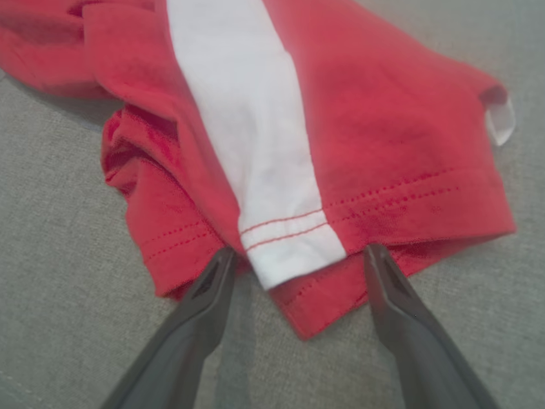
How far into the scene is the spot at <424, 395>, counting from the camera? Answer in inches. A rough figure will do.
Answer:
The camera is 2 in from the spot at <424, 395>.
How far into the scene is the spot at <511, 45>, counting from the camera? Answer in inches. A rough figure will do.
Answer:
The camera is 5 in from the spot at <511, 45>.
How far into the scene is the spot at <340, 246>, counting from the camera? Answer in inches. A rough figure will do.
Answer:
The camera is 4 in from the spot at <340, 246>.
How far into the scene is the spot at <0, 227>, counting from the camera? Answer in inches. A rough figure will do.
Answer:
The camera is 6 in from the spot at <0, 227>.
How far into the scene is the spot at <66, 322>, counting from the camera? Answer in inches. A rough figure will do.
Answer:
The camera is 5 in from the spot at <66, 322>.
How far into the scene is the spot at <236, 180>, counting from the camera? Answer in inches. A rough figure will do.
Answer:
The camera is 4 in from the spot at <236, 180>.
